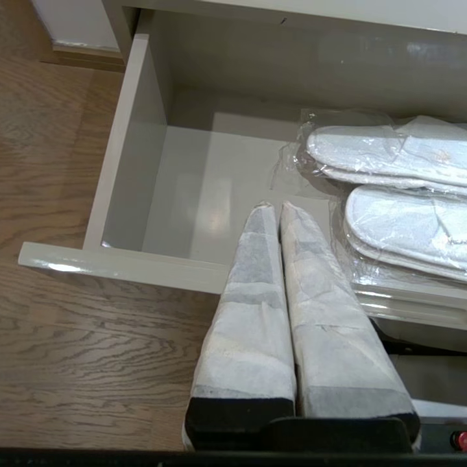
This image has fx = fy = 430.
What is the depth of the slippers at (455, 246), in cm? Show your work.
Real span ≈ 10.2 cm
Edge pixels: (454, 278), (458, 197)
Span in pixels = √((458 − 454)² + (278 − 197)²) = 81 px
Distance = focal length × real span / span in pixels = 430 × 10.2 / 81 = 54.1 cm
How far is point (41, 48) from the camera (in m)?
1.069
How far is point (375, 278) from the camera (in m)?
0.533
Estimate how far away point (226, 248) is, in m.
0.552
